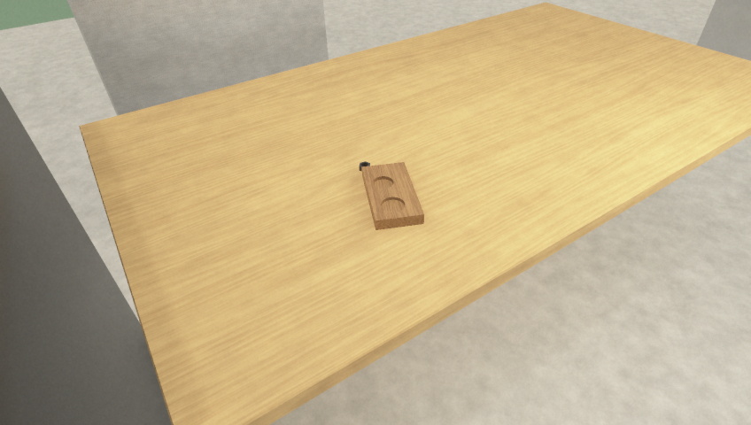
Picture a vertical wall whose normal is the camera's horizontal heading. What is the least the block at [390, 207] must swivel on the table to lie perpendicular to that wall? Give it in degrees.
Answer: 8 deg.
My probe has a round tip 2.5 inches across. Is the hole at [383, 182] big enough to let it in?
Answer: No.
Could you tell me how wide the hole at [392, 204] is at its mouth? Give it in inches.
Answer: 1.5 inches.
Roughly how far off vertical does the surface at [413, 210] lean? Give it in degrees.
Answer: 90 deg.
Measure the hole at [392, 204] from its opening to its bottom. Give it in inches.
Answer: 0.2 inches.
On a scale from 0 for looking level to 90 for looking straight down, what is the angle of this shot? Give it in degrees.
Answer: 40 deg.
